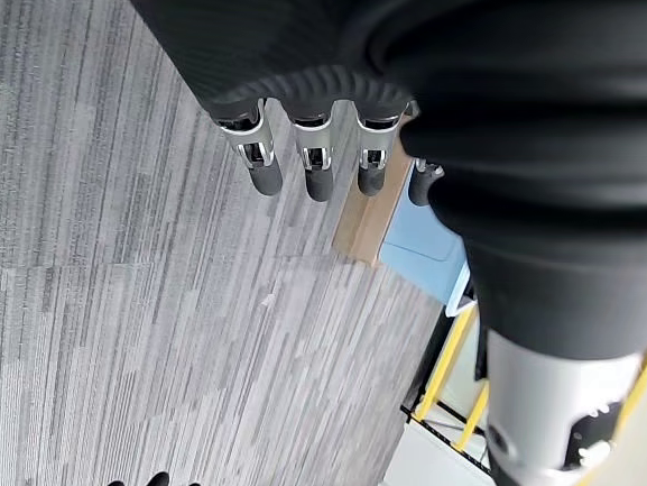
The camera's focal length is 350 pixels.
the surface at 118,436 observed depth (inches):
27
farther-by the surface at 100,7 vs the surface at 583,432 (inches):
15
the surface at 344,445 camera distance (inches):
66
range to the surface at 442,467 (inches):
91
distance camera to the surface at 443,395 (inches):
91
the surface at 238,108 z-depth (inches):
5
